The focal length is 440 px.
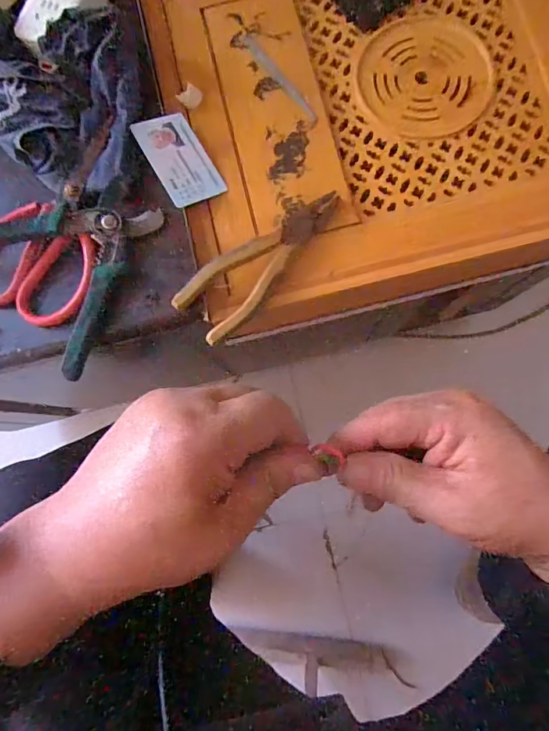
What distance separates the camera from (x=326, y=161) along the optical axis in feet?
1.343

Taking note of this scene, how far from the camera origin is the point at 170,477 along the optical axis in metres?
0.176

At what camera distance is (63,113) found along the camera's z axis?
384 mm

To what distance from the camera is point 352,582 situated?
0.710 metres

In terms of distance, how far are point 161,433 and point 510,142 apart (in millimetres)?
421

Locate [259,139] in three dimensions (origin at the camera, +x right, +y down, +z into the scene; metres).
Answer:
(-0.015, -0.214, 0.414)

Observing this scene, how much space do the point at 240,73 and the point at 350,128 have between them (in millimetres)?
120

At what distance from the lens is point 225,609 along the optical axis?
703 millimetres

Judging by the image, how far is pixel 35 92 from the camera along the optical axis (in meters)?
0.380

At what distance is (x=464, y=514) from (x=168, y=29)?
19.72 inches

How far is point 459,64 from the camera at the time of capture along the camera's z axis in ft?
1.384

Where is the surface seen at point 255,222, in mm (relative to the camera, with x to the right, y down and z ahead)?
(-18, -131, 401)

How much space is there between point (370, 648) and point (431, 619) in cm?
10.7

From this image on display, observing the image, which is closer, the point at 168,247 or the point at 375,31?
the point at 168,247

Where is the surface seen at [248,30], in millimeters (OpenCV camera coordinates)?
(-26, -332, 433)

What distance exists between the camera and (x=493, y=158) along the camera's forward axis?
40.6cm

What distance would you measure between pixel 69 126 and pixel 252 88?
17.4cm

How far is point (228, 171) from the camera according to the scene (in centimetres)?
40.8

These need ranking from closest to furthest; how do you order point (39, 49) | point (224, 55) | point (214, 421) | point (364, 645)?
point (214, 421)
point (39, 49)
point (224, 55)
point (364, 645)

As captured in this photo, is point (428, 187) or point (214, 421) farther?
point (428, 187)

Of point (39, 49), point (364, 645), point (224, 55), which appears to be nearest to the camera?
point (39, 49)

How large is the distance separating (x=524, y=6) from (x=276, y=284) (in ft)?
1.217

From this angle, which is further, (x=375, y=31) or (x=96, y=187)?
(x=375, y=31)
